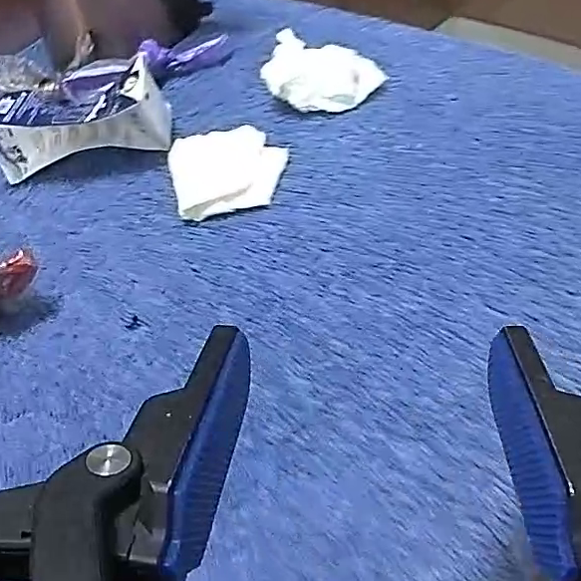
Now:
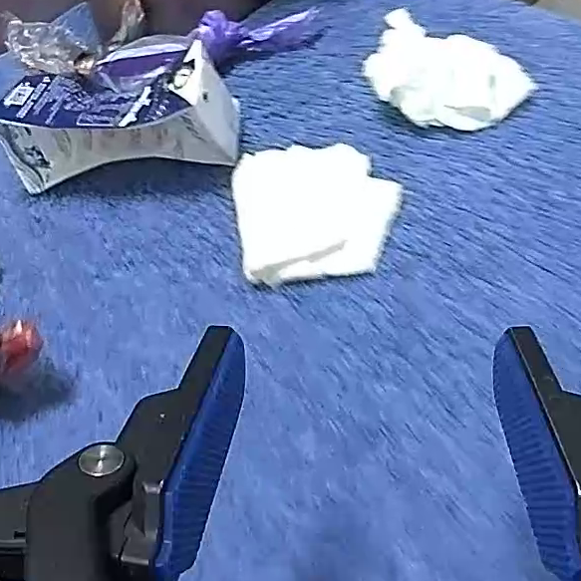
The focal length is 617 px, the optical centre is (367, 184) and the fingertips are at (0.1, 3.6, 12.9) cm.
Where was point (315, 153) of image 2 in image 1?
[227, 134]
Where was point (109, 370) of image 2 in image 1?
[82, 290]
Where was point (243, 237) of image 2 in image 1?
[177, 194]
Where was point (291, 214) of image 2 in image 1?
[210, 173]
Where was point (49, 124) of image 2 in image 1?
[29, 124]
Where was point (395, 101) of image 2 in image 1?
[284, 95]
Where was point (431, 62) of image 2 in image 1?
[309, 66]
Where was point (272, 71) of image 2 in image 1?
[195, 83]
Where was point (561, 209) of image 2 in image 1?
[402, 157]
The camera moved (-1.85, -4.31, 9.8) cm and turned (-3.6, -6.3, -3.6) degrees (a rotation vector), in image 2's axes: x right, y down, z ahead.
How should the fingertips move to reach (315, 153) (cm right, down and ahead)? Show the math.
Match in image 1: (227, 134)
Lens distortion: small
Corrected for the turn = (227, 134) rotated by (3.6, 6.3, 3.6) degrees = (301, 89)
Parallax in y = 89 − 153 = -64 px
Pixels from centre = 89 − 184 = -95 px
Depth = (focal length × move down − pixels from centre × move ahead) / parallax = (617 × (-4.31) − (-95) × 9.8) / (-64) = (-2659.27 − (-931)) / (-64) = -1728.27 / (-64) = 27.0 cm
Right of the camera = (x − centre x) × depth / focal length = (315 − 367) × 27.0 / 617 = -2.3 cm
Down from the camera = (y − centre y) × depth / focal length = (153 − 184) × 27.0 / 617 = -1.4 cm
From the fingertips = (right, down, depth) − fingertips = (-2.3, -1.4, 27.0) − (0.1, 3.6, 12.9) = (-2.4, -5.0, 14.1) cm
Would closing now pinch that exact spot? no
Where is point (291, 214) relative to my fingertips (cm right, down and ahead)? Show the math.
Match in image 1: (210, 173)
Lens distortion: small
Corrected for the turn = (210, 173) rotated by (3.6, 6.3, 3.6) degrees = (282, 127)
Parallax in y = 127 − 214 = -87 px
Pixels from centre = 127 − 184 = -57 px
Depth = (focal length × move down − pixels from centre × move ahead) / parallax = (617 × (-4.31) − (-57) × 9.8) / (-87) = (-2659.27 − (-558.6)) / (-87) = -2100.67 / (-87) = 24.1 cm
Right of the camera = (x − centre x) × depth / focal length = (291 − 367) × 24.1 / 617 = -3.0 cm
Down from the camera = (y − centre y) × depth / focal length = (214 − 184) × 24.1 / 617 = 1.2 cm
From the fingertips = (right, down, depth) − fingertips = (-3.0, 1.2, 24.1) − (0.1, 3.6, 12.9) = (-3.1, -2.4, 11.2) cm
Would closing now pinch that exact spot? no
